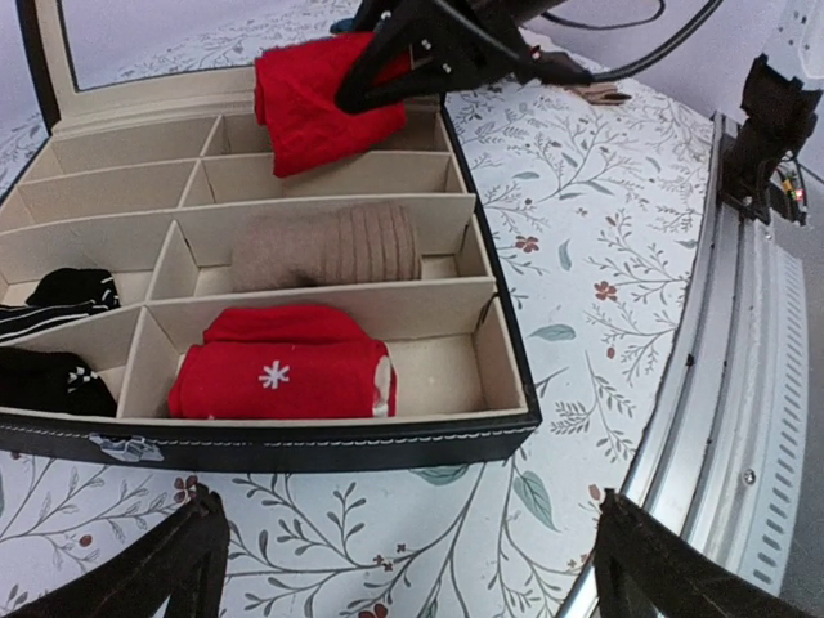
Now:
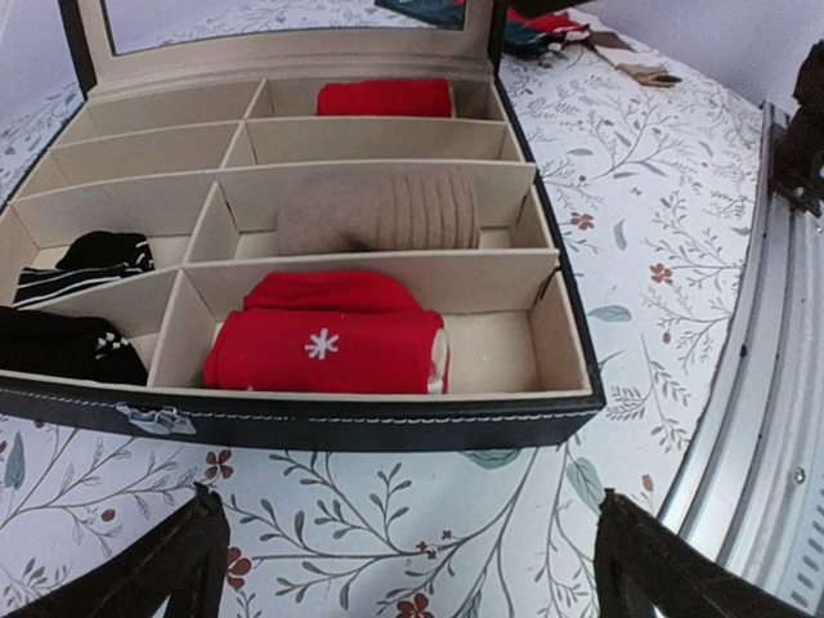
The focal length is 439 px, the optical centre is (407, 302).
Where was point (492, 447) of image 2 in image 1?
[441, 464]
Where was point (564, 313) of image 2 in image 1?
[502, 337]
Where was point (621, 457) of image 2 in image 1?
[567, 469]
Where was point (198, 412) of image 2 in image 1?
[165, 440]
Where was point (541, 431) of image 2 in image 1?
[485, 448]
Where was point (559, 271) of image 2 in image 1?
[497, 297]
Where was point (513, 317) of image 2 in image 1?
[457, 341]
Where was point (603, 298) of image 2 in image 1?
[547, 317]
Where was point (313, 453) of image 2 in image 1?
[273, 476]
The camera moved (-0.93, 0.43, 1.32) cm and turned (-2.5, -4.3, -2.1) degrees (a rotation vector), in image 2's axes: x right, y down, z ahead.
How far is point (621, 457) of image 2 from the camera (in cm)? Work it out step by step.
In image 1: (567, 469)
Lens distortion: too large to triangulate
Depth by eye ≈ 18.1 cm
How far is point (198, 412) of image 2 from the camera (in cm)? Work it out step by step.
In image 1: (165, 440)
Lens distortion: too large to triangulate
Depth by eye ≈ 14.1 cm
